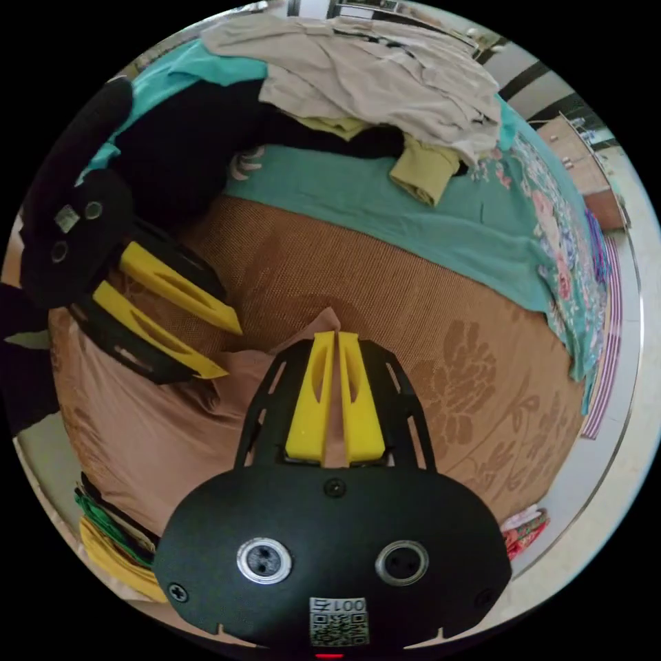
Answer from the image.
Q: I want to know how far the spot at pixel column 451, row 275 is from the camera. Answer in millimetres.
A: The camera is 232mm from the spot at pixel column 451, row 275.
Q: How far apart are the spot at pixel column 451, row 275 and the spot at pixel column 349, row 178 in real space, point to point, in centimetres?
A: Somewhere around 19cm.
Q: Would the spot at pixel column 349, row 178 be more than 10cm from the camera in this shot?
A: Yes
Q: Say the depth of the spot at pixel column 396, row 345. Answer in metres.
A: Around 0.24m.
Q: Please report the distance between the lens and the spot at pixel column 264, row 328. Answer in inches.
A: Maybe 8in.
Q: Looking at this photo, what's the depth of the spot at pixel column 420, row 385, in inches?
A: Roughly 10in.
